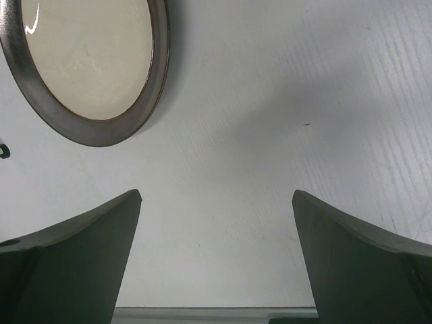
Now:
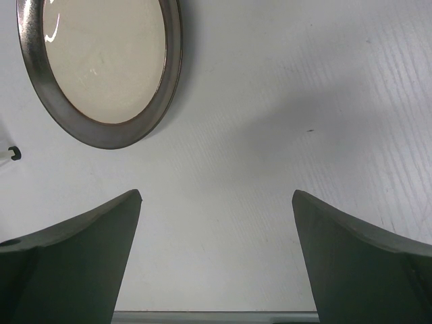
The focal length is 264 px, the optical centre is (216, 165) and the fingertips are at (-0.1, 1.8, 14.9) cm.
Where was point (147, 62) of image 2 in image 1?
[135, 54]
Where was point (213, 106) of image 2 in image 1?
[205, 100]
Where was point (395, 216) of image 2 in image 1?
[395, 212]
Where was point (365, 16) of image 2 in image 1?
[365, 0]
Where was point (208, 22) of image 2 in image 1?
[196, 10]
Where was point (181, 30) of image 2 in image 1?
[167, 19]
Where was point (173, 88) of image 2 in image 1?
[162, 81]
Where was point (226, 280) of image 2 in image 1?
[223, 277]
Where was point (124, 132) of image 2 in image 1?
[113, 129]
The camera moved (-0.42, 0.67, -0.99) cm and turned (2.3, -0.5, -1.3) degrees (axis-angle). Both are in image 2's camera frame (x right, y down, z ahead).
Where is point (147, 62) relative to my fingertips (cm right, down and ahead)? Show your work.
In image 1: (135, 54)
Lens distortion: small
Without the rotation = (135, 54) rotated by (-2.3, 0.5, 1.3) degrees = (141, 65)
Parallax in x = 141 - 147 = -6 px, too small to triangulate
Estimated depth ≈ 27.1 cm
Right of the camera = (x - centre x) * depth / focal length = (147 - 216) * 27.1 / 264 = -7.1 cm
Down from the camera = (y - centre y) * depth / focal length = (62 - 165) * 27.1 / 264 = -10.6 cm
From the fingertips = (right, down, depth) - fingertips = (-7.1, -10.6, 27.1) - (-0.1, 1.8, 14.9) = (-7.0, -12.4, 12.2) cm
Would closing now pinch that exact spot? no
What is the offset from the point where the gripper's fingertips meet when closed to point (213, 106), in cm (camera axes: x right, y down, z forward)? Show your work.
In image 1: (205, 100)
Lens distortion: small
Without the rotation = (205, 100) rotated by (-2.3, 0.5, 1.3) degrees = (209, 111)
Parallax in y = 111 - 106 = 5 px, too small to triangulate
Estimated depth ≈ 25.5 cm
Right of the camera = (x - centre x) * depth / focal length = (213 - 216) * 25.5 / 264 = -0.3 cm
Down from the camera = (y - centre y) * depth / focal length = (106 - 165) * 25.5 / 264 = -5.7 cm
From the fingertips = (right, down, depth) - fingertips = (-0.3, -5.7, 25.5) - (-0.1, 1.8, 14.9) = (-0.2, -7.5, 10.6) cm
Would closing now pinch that exact spot? no
